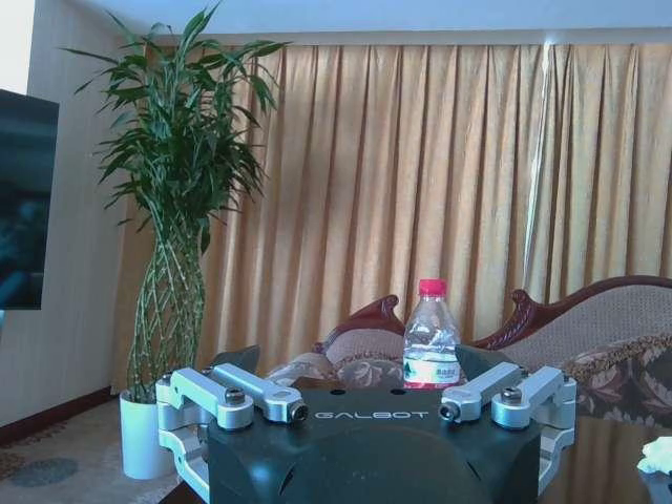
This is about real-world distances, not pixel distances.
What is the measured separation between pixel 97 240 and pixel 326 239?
4.561 feet

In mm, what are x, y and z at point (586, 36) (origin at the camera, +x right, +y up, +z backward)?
(1341, 1195, -2209)

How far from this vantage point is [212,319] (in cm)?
258.7

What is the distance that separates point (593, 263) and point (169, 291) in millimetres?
2235

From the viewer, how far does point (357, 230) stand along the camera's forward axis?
249.3 centimetres

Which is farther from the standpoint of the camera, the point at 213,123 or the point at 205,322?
the point at 205,322

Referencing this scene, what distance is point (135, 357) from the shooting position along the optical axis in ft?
6.067

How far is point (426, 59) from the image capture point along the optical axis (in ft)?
7.976

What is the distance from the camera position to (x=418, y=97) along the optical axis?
7.961 ft

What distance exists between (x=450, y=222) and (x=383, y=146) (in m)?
0.599

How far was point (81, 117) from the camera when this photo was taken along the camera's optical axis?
229.7 cm

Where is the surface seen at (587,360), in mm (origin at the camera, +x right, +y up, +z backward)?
(932, -386, -1530)

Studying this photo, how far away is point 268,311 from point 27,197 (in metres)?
1.340

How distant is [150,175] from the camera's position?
72.31 inches

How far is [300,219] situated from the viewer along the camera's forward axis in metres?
2.540

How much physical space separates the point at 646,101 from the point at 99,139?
312.1 centimetres

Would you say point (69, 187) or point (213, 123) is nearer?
point (213, 123)

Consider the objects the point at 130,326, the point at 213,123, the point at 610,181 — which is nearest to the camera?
the point at 213,123

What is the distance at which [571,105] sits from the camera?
7.563ft

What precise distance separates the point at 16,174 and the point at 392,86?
77.37 inches

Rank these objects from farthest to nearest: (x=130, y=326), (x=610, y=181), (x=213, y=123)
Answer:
1. (x=130, y=326)
2. (x=610, y=181)
3. (x=213, y=123)

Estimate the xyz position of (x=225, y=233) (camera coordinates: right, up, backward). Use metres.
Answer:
(-0.710, 0.150, -2.600)
